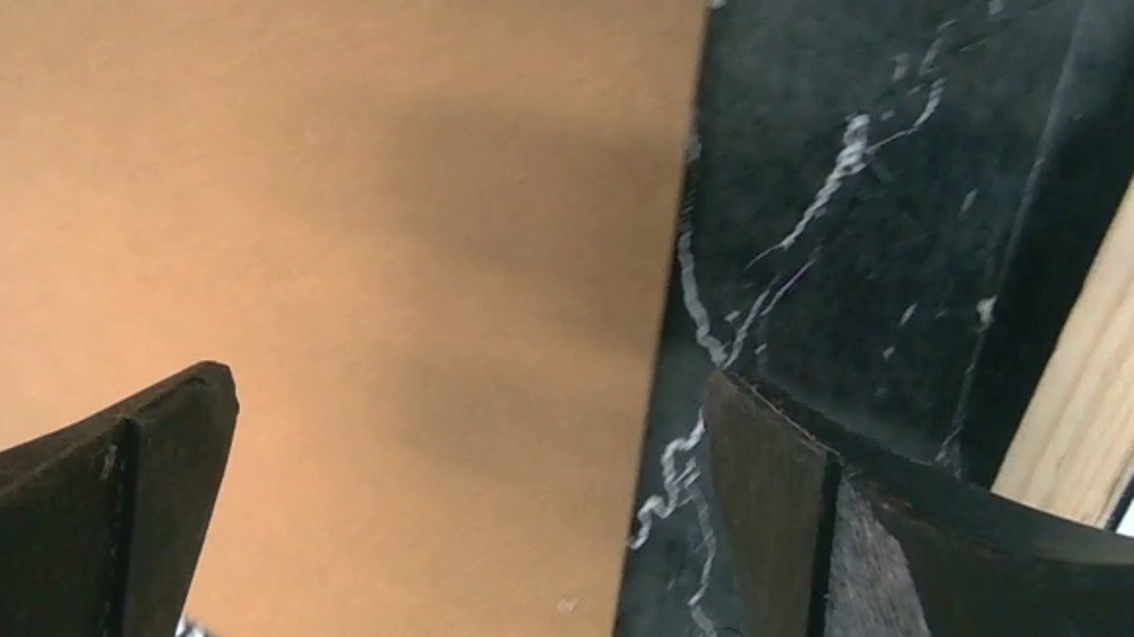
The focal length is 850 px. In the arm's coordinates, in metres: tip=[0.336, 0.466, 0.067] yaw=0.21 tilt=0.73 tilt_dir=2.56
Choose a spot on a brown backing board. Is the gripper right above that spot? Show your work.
Brown backing board: pixel (273, 51)
Spot straight below the gripper: (578, 301)
Offset right in the picture ≈ -0.082 m
Offset up in the picture ≈ 0.049 m
Picture right, in the arm's axes = (cos(yaw), sin(yaw)) = (cos(0.21), sin(0.21)) = (0.978, 0.208)
Picture up, in the arm's axes = (-sin(yaw), cos(yaw)) = (-0.208, 0.978)
Move = offset right × picture right + offset up × picture up = -0.082 × (0.978, 0.208) + 0.049 × (-0.208, 0.978) = (-0.090, 0.031) m
Target = tip + move = (0.336, 0.466) + (-0.090, 0.031) = (0.246, 0.497) m
Length of the move = √((-0.090)² + 0.031²) = 0.095 m
Lined up (within 0.02 m)? 0.095 ≥ 0.02, so no
